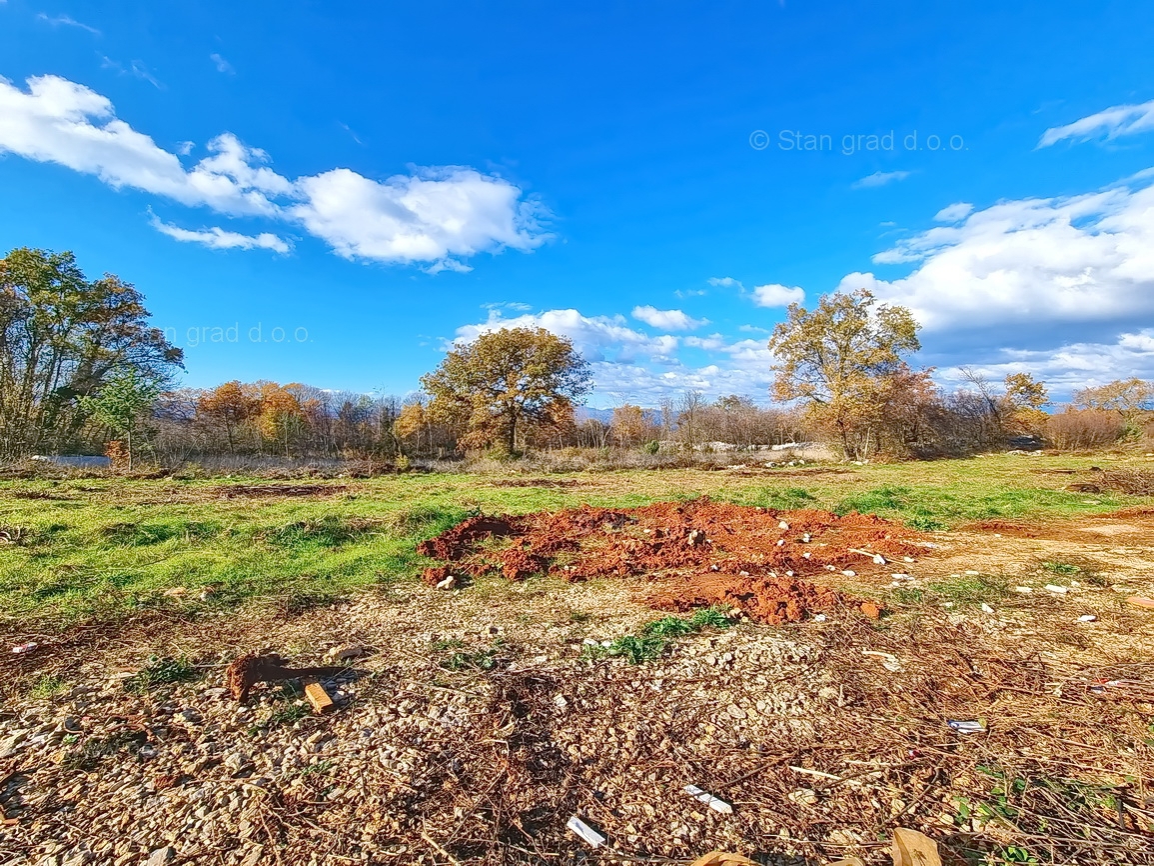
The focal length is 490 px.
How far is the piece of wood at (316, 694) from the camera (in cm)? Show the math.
Opposite edges: (308, 679), (327, 710)
Real size ≈ 22.9 cm
Size in pixels = √((327 - 308)² + (710 - 679)²) = 36 px
Distance = focal length · real size / size in pixels = 490 · 22.9 / 36 = 311.7 cm
